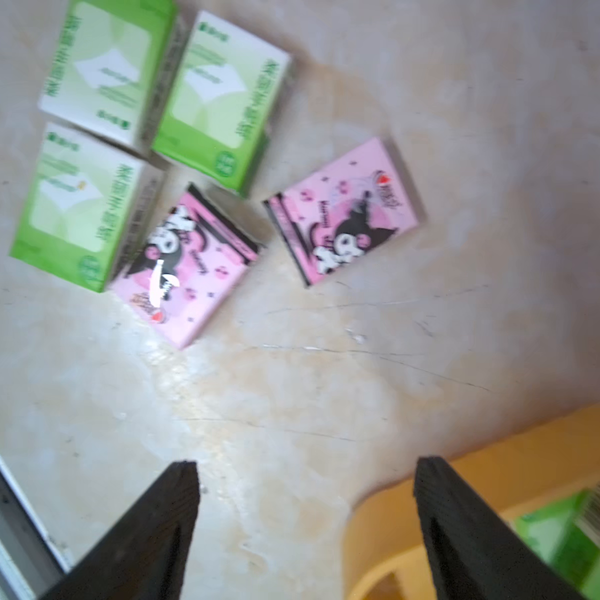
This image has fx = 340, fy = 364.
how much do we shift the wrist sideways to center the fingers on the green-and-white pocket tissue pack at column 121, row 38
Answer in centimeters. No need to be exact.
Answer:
left by 10
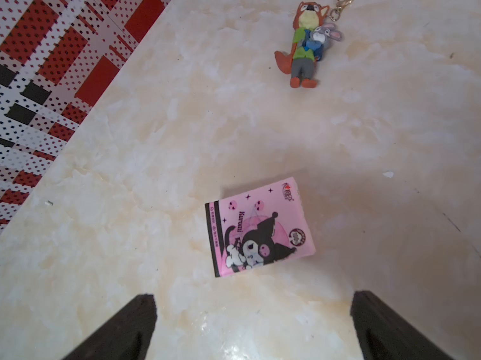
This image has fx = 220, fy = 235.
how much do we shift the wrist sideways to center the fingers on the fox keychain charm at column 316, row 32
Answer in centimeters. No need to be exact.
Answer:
right by 6
